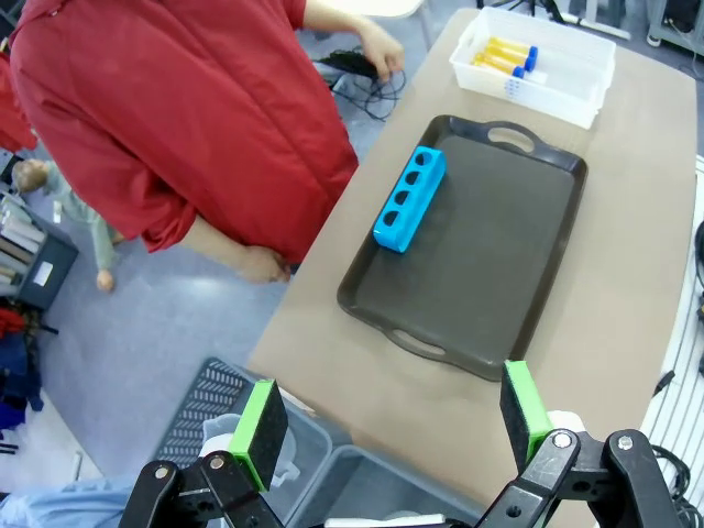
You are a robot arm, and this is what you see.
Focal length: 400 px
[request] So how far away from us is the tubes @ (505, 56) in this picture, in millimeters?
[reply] 678 millimeters
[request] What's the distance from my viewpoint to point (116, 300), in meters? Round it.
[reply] 2.00 meters
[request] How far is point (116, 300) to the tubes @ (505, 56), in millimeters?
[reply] 2208 millimeters
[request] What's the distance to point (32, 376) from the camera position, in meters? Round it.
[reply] 1.95 meters
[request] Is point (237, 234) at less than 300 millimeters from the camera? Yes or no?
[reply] No
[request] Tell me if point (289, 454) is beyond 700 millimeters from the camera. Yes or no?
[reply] No
